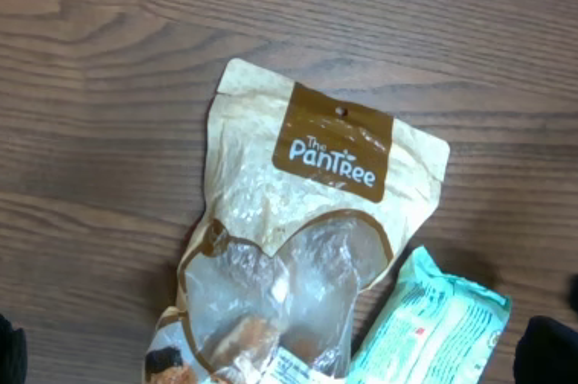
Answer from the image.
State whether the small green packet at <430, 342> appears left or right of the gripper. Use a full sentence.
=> The lateral correction needed for the small green packet at <430, 342> is to the right.
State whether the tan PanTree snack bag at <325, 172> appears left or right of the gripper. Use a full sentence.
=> The lateral correction needed for the tan PanTree snack bag at <325, 172> is to the right.
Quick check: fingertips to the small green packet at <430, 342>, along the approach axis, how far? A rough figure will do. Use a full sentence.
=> Only counting the approach direction, the small green packet at <430, 342> is forward of the fingertip plane by 15 cm.
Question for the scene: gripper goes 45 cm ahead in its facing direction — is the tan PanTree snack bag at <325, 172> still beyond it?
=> No.
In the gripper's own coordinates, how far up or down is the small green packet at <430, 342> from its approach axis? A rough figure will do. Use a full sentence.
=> The TCP, moving up or down in gripper coordinates to center on the small green packet at <430, 342>, needs to go 16 cm down.
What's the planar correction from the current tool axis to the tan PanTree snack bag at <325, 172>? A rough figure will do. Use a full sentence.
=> To line the gripper up with the tan PanTree snack bag at <325, 172> in its own frame, it should move 4 cm to the right and 6 cm down.
